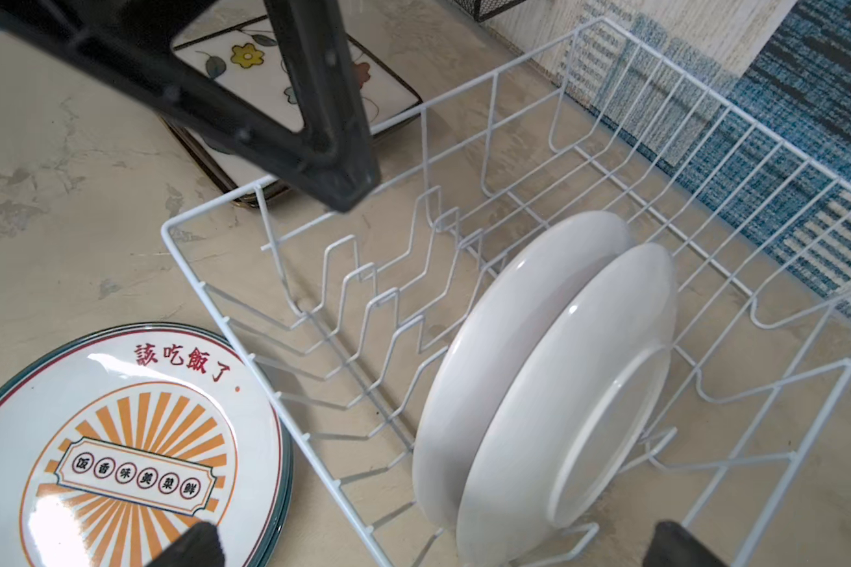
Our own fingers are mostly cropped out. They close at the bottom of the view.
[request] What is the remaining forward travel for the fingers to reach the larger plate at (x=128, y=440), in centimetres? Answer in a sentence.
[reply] For the fingertips to be even with the larger plate at (x=128, y=440), the arm must advance 16.8 cm.
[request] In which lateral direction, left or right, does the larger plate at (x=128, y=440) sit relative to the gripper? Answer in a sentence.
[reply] Relative to the end effector, the larger plate at (x=128, y=440) falls on the left.
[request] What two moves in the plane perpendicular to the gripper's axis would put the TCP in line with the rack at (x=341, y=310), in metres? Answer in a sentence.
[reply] To center the rack at (x=341, y=310) on the tool axis, the gripper moves 0.076 m left and 0.084 m down.
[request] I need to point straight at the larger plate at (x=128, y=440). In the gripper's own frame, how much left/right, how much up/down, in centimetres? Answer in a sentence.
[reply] To center the larger plate at (x=128, y=440) on the tool axis, the gripper moves 20.6 cm left and 12.4 cm down.
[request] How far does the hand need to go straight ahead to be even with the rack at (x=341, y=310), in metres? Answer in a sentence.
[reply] To be level with the rack at (x=341, y=310), the gripper must still advance 0.269 m.
